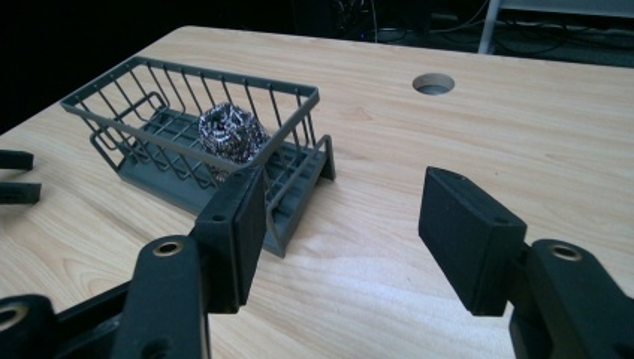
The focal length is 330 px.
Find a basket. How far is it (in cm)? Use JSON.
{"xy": [138, 133], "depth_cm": 24.7}
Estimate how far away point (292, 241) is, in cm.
27.7
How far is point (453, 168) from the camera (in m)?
0.30
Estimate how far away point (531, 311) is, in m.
0.07
